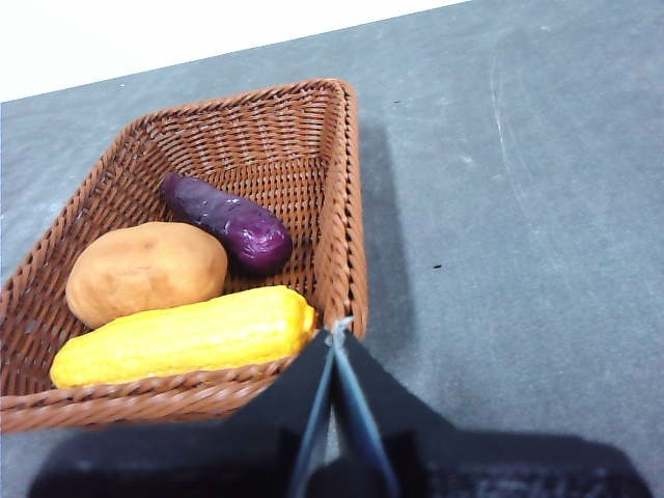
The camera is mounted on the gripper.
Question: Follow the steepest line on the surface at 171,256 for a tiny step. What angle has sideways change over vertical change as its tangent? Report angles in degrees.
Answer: roughly 64°

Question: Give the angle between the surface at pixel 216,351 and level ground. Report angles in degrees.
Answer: roughly 38°

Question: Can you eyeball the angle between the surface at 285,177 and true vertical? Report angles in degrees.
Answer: roughly 87°

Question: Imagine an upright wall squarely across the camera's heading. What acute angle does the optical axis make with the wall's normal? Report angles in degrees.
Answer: roughly 41°

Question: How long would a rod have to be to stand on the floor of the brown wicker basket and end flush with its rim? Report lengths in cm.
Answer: roughly 5.2 cm

